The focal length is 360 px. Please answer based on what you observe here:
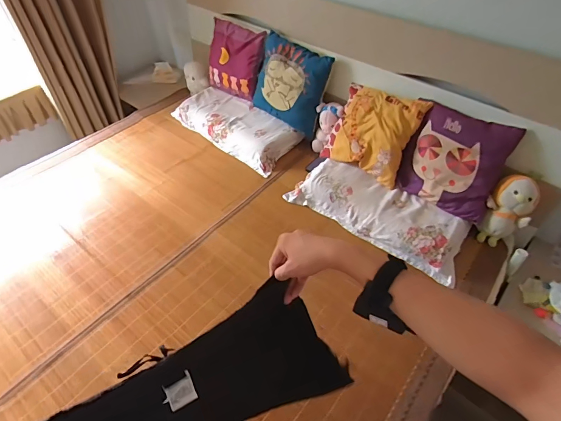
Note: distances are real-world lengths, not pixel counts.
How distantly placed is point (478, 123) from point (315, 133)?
65.1 centimetres

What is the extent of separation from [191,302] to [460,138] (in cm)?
105.6

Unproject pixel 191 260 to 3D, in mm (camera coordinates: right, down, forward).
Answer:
(-308, 173, 1241)

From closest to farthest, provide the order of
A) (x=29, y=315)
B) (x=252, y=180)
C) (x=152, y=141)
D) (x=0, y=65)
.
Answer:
1. (x=29, y=315)
2. (x=252, y=180)
3. (x=152, y=141)
4. (x=0, y=65)

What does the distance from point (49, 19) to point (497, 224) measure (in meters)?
2.122

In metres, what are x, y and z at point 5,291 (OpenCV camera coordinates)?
(-0.881, 0.258, 1.155)

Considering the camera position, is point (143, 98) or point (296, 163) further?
point (143, 98)

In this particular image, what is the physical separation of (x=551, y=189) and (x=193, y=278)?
3.947 feet

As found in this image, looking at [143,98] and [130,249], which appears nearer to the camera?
[130,249]

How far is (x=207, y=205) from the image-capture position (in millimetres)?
1427

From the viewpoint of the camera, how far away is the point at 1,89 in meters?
2.077

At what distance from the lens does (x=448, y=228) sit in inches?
49.76

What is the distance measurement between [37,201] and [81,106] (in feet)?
2.563

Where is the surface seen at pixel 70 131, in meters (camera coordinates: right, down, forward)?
(-1.174, -0.441, 2.017)

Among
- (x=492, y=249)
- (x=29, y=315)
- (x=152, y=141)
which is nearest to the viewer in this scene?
(x=29, y=315)

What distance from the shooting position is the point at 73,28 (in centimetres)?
181.2

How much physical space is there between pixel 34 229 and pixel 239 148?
0.851 m

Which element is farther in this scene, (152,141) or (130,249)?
(152,141)

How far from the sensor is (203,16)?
1928 mm

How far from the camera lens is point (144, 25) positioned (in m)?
2.104

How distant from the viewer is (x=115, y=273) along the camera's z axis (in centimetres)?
119.7

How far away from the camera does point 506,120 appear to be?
119.4 centimetres

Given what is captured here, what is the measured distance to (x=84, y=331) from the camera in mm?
1071
